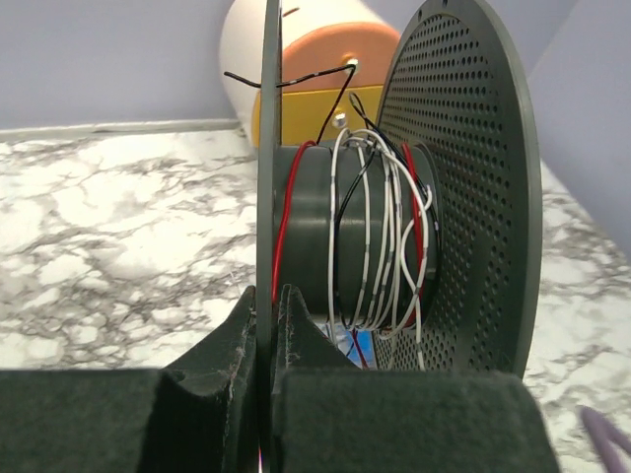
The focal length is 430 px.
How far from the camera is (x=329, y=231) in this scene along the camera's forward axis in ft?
0.493

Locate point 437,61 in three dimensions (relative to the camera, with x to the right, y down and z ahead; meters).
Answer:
(0.045, -0.064, 0.160)

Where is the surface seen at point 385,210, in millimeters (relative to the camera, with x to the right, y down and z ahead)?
(24, -9, 150)

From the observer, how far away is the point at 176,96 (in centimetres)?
68.2

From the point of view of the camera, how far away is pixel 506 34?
119mm

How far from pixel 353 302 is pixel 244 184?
520mm

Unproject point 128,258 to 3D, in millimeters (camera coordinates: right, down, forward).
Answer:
(-238, 28, 531)

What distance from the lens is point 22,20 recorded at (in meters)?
0.530

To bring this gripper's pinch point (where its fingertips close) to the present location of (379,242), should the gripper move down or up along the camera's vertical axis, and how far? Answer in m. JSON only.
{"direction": "up", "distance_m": 0.018}

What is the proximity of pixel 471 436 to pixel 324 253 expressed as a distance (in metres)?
0.120

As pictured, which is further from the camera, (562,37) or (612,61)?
(562,37)

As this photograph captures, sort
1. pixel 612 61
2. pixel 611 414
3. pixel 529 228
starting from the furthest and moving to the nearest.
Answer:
pixel 612 61 > pixel 611 414 > pixel 529 228

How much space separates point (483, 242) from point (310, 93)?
0.449 meters

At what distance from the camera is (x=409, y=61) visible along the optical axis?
0.189m

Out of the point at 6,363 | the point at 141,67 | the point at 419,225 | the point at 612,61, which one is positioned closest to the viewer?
the point at 419,225

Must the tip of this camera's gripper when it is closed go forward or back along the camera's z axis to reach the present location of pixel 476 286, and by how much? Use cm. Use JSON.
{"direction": "back", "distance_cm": 2.3}

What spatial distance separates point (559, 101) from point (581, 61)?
0.245ft

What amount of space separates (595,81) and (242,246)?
0.690m

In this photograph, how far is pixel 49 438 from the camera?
0.029 m

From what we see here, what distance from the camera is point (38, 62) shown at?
575mm

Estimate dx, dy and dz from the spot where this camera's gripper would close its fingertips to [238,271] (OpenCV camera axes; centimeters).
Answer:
(-8.7, 2.5, 40.4)

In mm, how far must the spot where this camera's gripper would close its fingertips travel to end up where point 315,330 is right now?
51

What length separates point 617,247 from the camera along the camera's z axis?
728mm

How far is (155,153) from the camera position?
0.658 m

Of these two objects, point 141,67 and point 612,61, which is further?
point 612,61

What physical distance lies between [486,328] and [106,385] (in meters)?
0.109

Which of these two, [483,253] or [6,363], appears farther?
[6,363]
